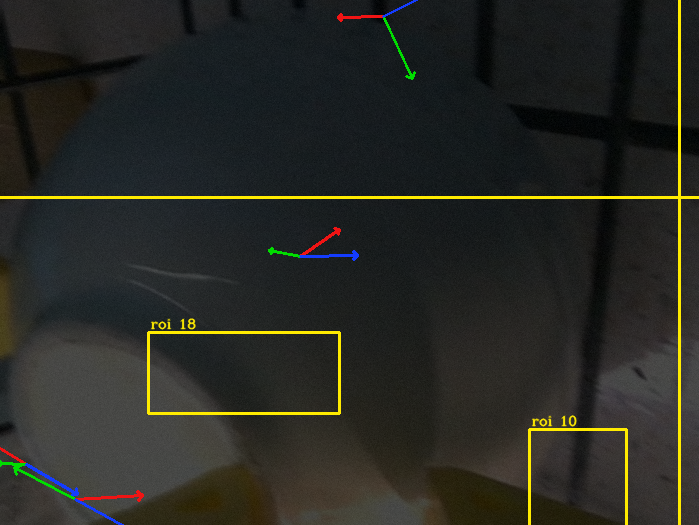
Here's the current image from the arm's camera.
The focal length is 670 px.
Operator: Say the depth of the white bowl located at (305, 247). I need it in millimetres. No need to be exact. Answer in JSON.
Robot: {"value_mm": 93}
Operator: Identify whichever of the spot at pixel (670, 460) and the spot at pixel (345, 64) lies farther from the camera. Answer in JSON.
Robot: {"value": "spot at pixel (670, 460)"}
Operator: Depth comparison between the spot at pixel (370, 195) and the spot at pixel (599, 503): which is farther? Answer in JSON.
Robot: {"value": "spot at pixel (599, 503)"}
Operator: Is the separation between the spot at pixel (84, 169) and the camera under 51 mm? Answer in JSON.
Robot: {"value": false}
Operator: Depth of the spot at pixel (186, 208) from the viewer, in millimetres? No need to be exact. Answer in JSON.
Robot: {"value_mm": 94}
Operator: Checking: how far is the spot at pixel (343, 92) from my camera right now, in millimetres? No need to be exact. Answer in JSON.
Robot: {"value_mm": 101}
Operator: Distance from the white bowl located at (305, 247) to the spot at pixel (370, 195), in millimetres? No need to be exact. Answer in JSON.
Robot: {"value_mm": 12}
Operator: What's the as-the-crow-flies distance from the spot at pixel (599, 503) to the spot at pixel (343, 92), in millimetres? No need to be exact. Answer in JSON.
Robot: {"value_mm": 123}
